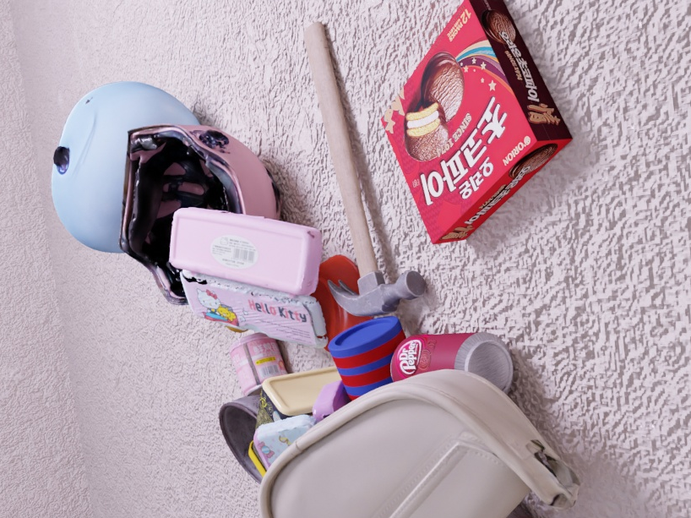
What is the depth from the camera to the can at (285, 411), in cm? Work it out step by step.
Opposite edges: (335, 367), (247, 456)
Physical size across the view ~ 14.0 cm
Apparent size = sqrt((335 - 247)**2 + (456 - 367)**2) = 125 px
Focal length ~ 780 px
Distance = focal length * physical size / apparent size = 780 * 14.0 / 125 = 87.4 cm
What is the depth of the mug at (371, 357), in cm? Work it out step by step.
Opposite edges: (335, 366), (405, 336)
Physical size across the view ~ 7.7 cm
Apparent size = sqrt((405 - 335)**2 + (366 - 336)**2) = 76 px
Distance = focal length * physical size / apparent size = 780 * 7.7 / 76 = 79.0 cm
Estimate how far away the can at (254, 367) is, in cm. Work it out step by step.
Opposite edges: (239, 337), (258, 388)
Physical size across the view ~ 7.5 cm
Apparent size = sqrt((258 - 239)**2 + (388 - 337)**2) = 54 px
Distance = focal length * physical size / apparent size = 780 * 7.5 / 54 = 108.3 cm
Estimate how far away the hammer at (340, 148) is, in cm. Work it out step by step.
Opposite edges: (305, 27), (413, 299)
Physical size across the view ~ 30.8 cm
Apparent size = sqrt((413 - 305)**2 + (299 - 27)**2) = 293 px
Distance = focal length * physical size / apparent size = 780 * 30.8 / 293 = 82.0 cm
